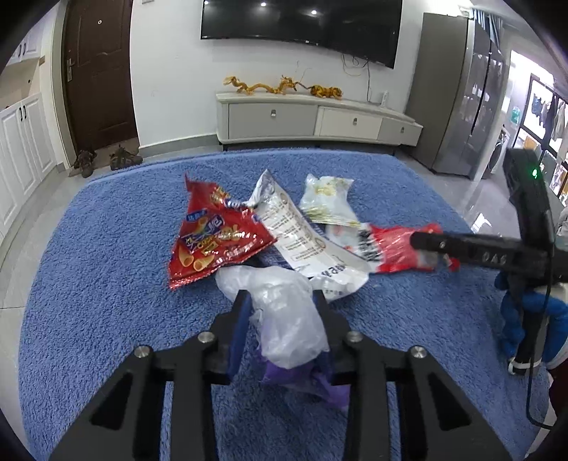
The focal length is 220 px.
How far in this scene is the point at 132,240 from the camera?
0.17 meters

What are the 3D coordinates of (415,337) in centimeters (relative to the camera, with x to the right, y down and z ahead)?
(10.7, 7.8, 13.6)

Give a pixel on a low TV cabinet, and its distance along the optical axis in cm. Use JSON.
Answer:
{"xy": [312, 121], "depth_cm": 130.0}

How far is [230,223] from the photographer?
0.15m

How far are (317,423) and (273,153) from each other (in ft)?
1.11

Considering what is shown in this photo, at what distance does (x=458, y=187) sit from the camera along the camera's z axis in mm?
1577

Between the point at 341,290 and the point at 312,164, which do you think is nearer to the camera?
the point at 341,290

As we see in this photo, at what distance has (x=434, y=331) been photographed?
0.14 meters

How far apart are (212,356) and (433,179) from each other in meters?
2.11

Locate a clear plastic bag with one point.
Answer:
(284, 312)

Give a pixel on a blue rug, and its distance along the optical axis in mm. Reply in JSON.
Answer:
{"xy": [107, 284], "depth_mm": 139}

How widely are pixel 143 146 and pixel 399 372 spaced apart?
1747 millimetres

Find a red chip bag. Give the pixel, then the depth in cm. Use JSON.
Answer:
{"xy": [213, 241], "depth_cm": 15.0}

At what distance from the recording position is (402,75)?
1394mm

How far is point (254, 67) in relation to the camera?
1129 millimetres

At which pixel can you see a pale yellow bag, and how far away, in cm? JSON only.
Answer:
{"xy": [327, 199], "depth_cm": 20.9}

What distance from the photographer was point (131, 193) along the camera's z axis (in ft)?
0.74

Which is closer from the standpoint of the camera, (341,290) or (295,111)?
(341,290)

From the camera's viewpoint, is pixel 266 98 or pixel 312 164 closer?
pixel 312 164

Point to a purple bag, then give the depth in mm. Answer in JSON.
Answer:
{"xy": [302, 379], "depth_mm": 94}

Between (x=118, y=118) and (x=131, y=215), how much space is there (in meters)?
2.15

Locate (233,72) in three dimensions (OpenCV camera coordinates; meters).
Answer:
(-0.315, -1.112, 1.115)

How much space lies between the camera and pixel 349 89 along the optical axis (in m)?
1.42
